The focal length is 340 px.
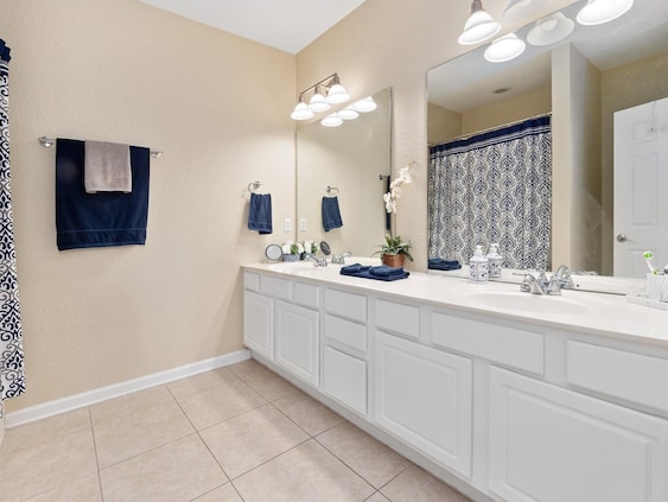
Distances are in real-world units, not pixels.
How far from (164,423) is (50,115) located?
6.35 ft

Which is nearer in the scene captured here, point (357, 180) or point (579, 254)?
point (579, 254)

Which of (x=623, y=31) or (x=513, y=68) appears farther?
(x=513, y=68)

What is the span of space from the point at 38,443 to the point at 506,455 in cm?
225

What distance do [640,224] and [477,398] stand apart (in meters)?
0.93

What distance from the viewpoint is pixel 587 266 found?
57.6 inches

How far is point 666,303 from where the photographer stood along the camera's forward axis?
1.14 meters

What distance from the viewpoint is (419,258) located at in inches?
83.4

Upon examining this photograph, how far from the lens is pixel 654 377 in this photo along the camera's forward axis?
88cm

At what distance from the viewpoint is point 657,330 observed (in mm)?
919

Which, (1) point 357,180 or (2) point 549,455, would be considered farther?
(1) point 357,180

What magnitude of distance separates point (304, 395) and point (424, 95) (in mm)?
2062

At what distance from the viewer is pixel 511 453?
45.3 inches

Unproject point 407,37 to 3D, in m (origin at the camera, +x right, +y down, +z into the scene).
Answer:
(0.46, -1.35, 2.11)

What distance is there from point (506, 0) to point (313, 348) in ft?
6.85

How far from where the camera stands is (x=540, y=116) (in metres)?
1.59

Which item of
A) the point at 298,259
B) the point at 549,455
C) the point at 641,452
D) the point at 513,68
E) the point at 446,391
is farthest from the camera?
the point at 298,259

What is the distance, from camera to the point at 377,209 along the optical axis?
2.36m

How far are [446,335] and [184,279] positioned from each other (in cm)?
196

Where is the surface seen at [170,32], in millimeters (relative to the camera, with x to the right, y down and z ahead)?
(-1177, -1570, 2393)

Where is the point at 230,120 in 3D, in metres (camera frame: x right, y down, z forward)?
(-0.83, -1.05, 2.68)

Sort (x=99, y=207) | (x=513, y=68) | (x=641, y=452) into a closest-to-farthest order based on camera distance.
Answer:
(x=641, y=452) → (x=513, y=68) → (x=99, y=207)

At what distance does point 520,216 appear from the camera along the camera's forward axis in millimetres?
1675
